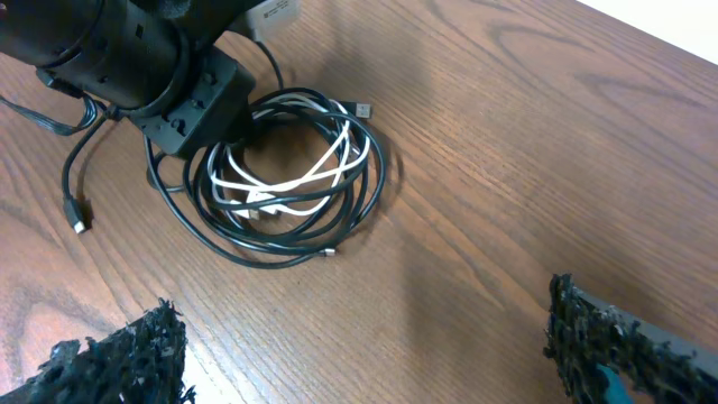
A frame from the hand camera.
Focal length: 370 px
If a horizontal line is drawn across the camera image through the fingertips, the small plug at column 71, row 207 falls above it.
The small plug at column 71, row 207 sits 294 mm from the gripper's fingertips.
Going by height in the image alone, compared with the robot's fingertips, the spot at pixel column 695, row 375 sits lower.
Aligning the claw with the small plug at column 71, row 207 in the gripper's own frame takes 225 mm to the left and 51 mm down.
